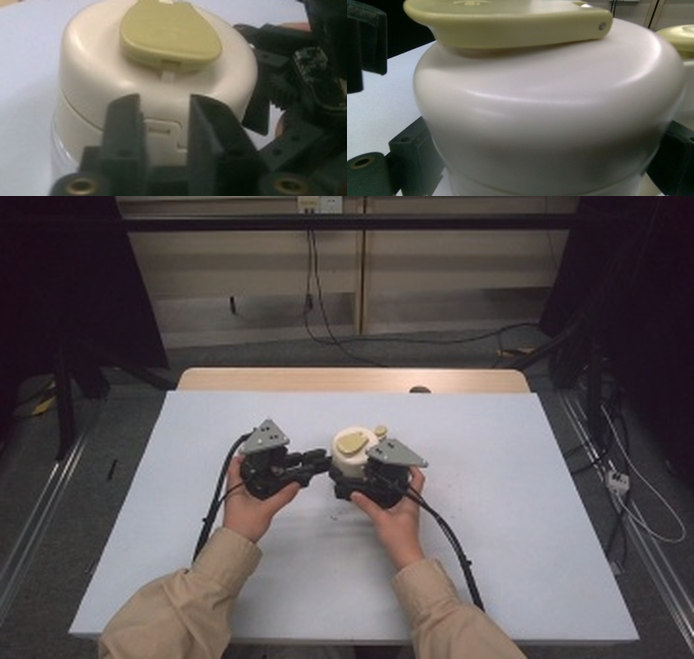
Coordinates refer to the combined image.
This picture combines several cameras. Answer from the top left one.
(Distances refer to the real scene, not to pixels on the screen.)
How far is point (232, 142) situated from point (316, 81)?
0.085 m

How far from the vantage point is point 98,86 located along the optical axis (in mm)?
127

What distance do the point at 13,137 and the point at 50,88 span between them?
0.187ft

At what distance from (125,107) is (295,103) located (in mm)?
91

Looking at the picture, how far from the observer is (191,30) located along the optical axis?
136 mm

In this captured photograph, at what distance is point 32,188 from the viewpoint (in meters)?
0.216

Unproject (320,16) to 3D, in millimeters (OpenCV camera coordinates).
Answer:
(49, -27, 135)

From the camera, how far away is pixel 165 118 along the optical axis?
116mm

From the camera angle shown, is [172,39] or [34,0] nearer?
[172,39]

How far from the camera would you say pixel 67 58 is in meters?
0.135

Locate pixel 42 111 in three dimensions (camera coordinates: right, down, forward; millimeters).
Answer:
(-94, 9, 265)

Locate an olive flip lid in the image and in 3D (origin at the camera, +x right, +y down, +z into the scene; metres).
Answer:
[169,30], at (-0.002, -0.023, 0.133)

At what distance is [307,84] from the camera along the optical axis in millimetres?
156

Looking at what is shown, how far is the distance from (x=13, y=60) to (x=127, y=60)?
206 mm

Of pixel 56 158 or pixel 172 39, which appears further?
pixel 56 158

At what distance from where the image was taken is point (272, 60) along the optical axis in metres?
0.186

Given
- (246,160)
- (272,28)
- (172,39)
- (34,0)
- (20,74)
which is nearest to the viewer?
(246,160)

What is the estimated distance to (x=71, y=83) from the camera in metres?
0.135
